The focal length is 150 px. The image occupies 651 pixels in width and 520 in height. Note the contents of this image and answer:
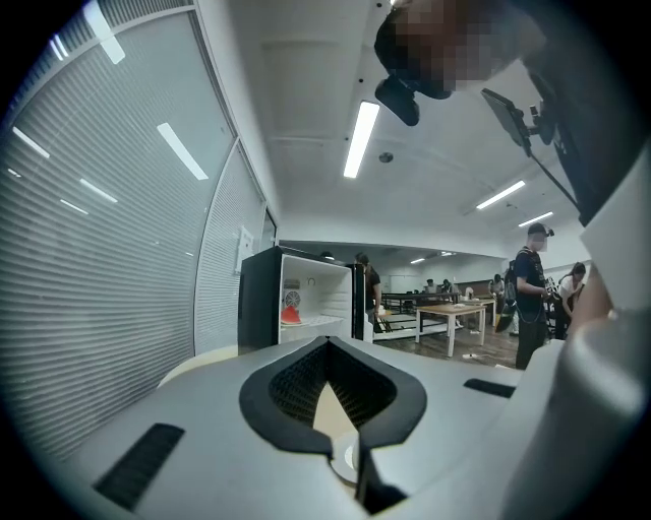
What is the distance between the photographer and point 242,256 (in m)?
1.476

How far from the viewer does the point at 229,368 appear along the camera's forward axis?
61 millimetres

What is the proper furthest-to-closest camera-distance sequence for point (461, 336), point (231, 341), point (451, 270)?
point (451, 270) > point (461, 336) > point (231, 341)

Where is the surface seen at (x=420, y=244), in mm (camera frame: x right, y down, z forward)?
(2330, -452, 3408)

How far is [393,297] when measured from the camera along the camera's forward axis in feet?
12.576

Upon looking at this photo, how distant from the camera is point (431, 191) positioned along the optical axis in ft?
10.710

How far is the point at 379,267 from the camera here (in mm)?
4275

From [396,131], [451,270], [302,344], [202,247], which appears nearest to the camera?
[302,344]

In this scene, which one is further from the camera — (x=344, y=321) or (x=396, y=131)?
(x=396, y=131)

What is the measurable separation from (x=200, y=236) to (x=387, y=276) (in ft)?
14.221

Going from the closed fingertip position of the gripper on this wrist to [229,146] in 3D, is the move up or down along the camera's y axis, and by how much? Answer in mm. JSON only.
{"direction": "up", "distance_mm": 1038}

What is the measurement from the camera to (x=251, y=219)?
1.704 metres

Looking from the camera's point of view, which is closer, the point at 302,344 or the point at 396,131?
the point at 302,344

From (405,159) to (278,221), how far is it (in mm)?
2832

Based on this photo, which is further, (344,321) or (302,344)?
(344,321)

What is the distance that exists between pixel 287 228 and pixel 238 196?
5.993 feet

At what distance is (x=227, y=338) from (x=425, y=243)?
4217 mm

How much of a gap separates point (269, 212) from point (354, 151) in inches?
62.78

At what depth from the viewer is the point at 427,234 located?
3466mm

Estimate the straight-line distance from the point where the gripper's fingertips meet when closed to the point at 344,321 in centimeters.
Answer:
64.0

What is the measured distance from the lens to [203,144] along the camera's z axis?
2.285ft

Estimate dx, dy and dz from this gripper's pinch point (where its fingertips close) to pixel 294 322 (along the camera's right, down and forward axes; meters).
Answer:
(-0.119, 0.163, 0.420)

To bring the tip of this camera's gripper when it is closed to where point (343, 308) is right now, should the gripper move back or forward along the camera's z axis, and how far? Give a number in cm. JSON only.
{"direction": "forward", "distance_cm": 60.9}

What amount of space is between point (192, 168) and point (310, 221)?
261.2 cm

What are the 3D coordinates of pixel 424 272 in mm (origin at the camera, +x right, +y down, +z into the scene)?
(3135, 317, 4372)

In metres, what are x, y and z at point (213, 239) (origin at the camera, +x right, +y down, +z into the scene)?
(-0.824, -0.174, 0.984)

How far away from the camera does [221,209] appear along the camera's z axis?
3.463 ft
